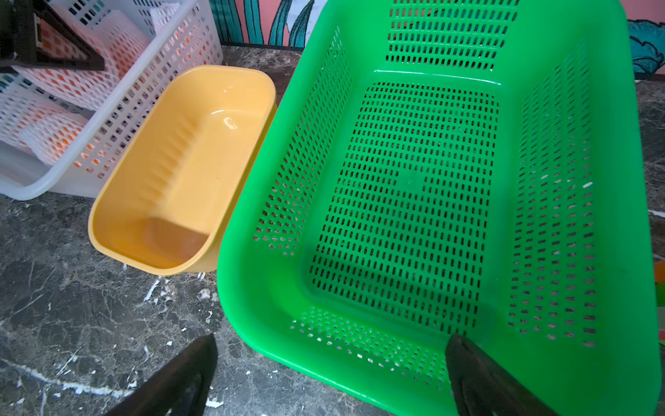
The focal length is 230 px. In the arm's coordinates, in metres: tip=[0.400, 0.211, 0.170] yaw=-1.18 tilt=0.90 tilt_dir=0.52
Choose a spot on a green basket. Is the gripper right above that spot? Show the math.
Green basket: at (252, 288)
Where the gripper would land: (349, 337)
Offset right in the image ≈ -0.075 m
Offset up in the image ≈ 0.032 m
Image right, in the arm's axes = (cos(yaw), sin(yaw)) = (cos(-1.18), sin(-1.18)) = (0.381, -0.925)
Image up, in the arm's axes = (-sin(yaw), cos(yaw)) = (0.925, 0.381)
Move = offset right * image right + offset up * image up = -0.075 * (0.381, -0.925) + 0.032 * (0.925, 0.381) = (0.001, 0.082) m
Goal = tip + move = (0.400, 0.211) + (0.001, 0.082) = (0.401, 0.293) m
Length of the move = sqrt(0.001^2 + 0.082^2) = 0.082 m
Lined up (within 0.02 m)? 0.082 >= 0.02, so no
